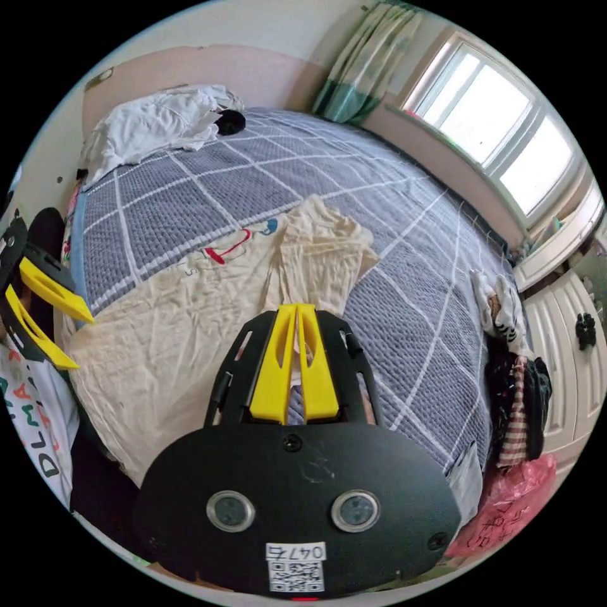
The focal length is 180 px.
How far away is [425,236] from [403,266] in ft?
0.786

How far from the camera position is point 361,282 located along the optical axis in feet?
0.924

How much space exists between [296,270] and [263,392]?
7.45 inches

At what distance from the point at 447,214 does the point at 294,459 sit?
1.166 metres

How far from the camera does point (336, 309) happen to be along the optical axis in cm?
21.2

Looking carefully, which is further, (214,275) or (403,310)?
(403,310)

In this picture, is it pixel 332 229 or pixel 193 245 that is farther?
pixel 332 229

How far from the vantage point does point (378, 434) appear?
0.046 metres

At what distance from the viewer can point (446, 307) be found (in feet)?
1.091

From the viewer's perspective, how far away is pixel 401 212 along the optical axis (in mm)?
473

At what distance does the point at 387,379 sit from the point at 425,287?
0.237 metres

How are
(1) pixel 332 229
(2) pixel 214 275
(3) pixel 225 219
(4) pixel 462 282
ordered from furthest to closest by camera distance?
(4) pixel 462 282 → (1) pixel 332 229 → (3) pixel 225 219 → (2) pixel 214 275

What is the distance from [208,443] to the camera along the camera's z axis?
1.63 inches

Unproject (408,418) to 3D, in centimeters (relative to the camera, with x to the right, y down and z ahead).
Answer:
(15.2, 16.2, 20.4)

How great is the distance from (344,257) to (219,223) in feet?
0.651

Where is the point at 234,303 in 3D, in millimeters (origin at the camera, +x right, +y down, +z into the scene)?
(-81, -5, 195)

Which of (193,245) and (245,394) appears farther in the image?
(193,245)

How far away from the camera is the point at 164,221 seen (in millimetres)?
210

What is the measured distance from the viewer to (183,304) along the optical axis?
0.575 ft

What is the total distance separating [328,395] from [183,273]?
0.212 m

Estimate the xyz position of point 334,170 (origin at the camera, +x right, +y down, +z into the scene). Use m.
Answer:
(0.089, -0.420, 0.449)

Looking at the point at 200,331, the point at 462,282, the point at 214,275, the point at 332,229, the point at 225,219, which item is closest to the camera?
the point at 200,331

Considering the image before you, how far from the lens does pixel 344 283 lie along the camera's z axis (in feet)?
0.745
